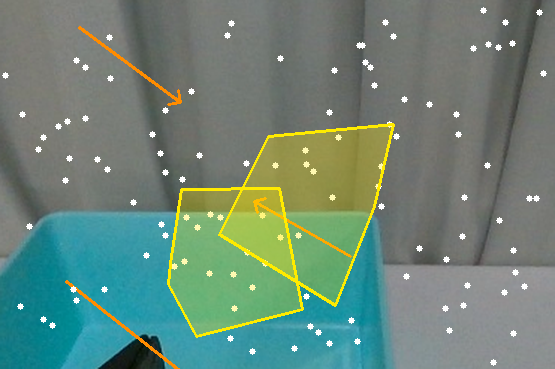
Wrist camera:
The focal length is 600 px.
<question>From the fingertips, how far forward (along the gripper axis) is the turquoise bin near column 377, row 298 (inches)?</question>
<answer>Estimated 8.2 in.</answer>
